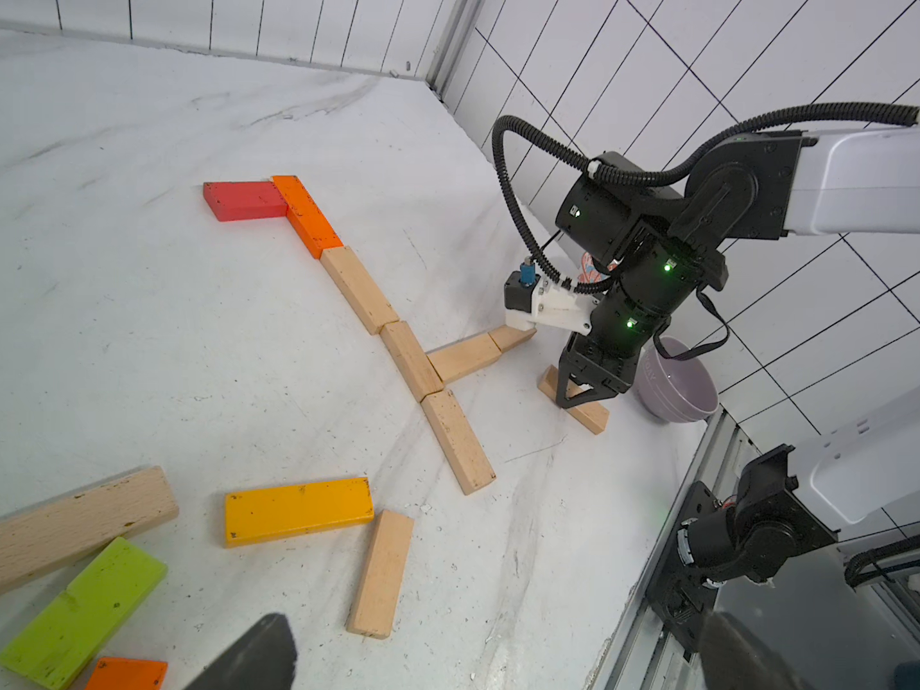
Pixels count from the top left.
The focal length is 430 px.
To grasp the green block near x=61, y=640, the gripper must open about 31 mm.
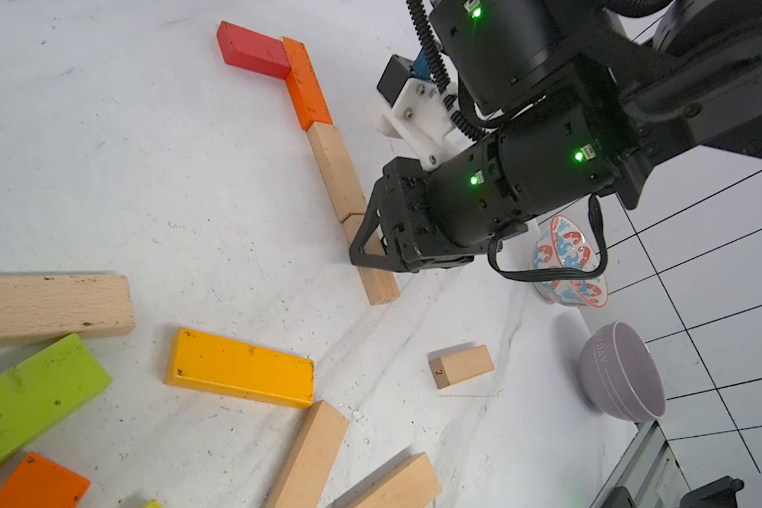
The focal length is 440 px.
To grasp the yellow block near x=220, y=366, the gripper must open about 30 mm.
